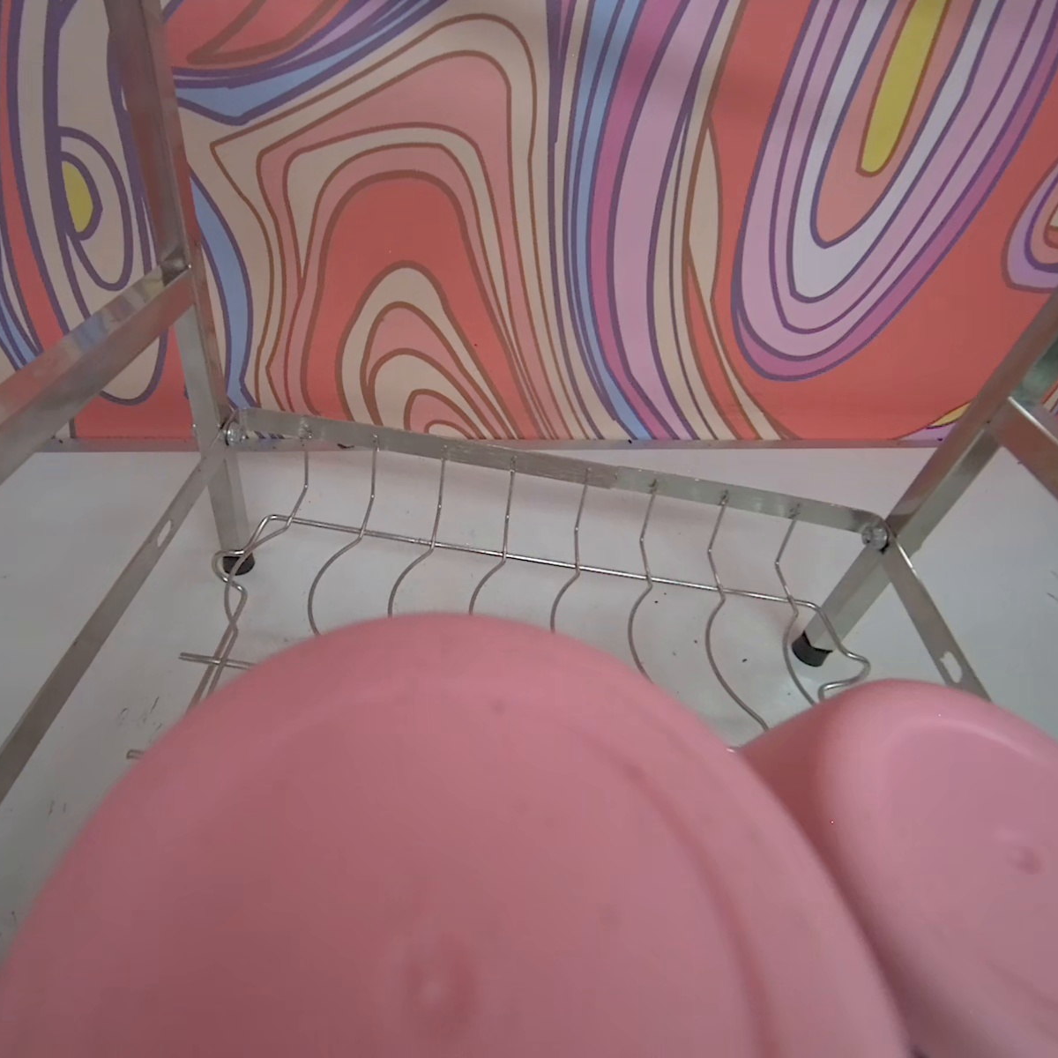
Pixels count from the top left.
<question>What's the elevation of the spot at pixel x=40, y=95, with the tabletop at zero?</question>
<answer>Its height is 16.9 cm.</answer>
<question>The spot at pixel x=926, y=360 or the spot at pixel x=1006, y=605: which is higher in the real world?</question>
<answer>It's the spot at pixel x=926, y=360.</answer>
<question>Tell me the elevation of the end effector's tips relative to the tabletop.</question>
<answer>The drop is 14.1 cm.</answer>
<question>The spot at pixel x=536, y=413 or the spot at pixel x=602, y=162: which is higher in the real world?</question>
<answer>The spot at pixel x=602, y=162 is higher.</answer>
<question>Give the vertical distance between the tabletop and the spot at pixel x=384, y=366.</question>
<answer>It's 3.6 cm up.</answer>
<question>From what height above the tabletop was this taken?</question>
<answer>It's 24.2 cm up.</answer>
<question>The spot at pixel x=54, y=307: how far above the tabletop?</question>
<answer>It's 6.8 cm up.</answer>
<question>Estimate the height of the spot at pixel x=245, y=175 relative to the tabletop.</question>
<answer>Its height is 14.2 cm.</answer>
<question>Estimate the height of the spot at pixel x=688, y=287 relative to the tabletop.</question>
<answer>Its height is 9.6 cm.</answer>
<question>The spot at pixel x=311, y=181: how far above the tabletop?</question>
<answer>It's 14.1 cm up.</answer>
